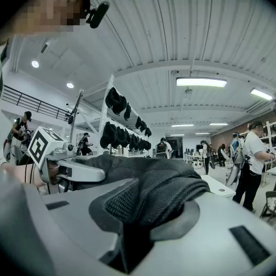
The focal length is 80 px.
Please report the distance between the lens and the point at (123, 93).
(a) 557mm
(b) 1486mm
(c) 909mm
(d) 2427mm
-> d
Please report the distance between the lens and the point at (90, 177).
(a) 126mm
(b) 235mm
-> a
Please report the distance between the lens and the point at (166, 103).
(a) 2836mm
(b) 1307mm
-> a
Please report the distance between the lens and the point at (113, 130).
(a) 1245mm
(b) 734mm
-> b
Please report the distance between the lens and the point at (99, 88).
(a) 195mm
(b) 91mm
(c) 893mm
(d) 418mm
-> c
